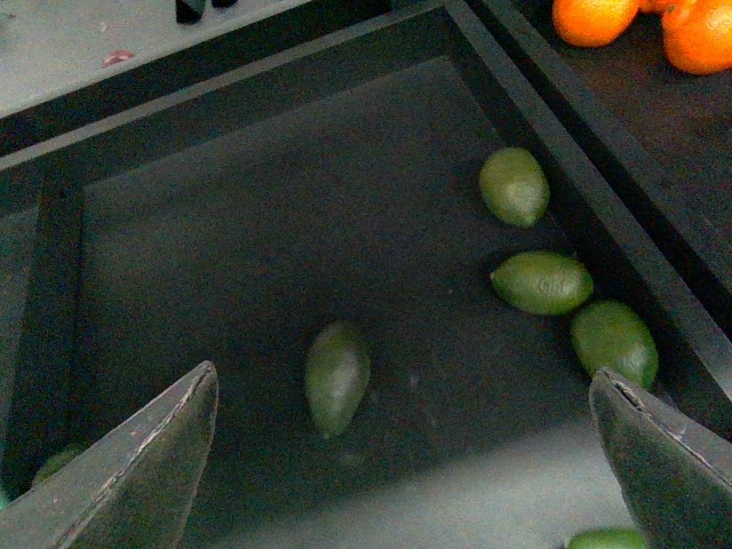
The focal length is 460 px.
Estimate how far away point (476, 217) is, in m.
0.491
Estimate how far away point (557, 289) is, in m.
0.372
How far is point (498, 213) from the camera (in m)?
0.455
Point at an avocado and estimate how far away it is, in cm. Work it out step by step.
Pixel: (514, 187)
Opposite edges: (486, 205), (542, 170)
Span in the image = sqrt((542 - 486)**2 + (205 - 170)**2) = 66 px
True span ~ 6.2 cm
Distance from the camera = focal length * true span / span in the image = 460 * 6.2 / 66 = 43.2 cm
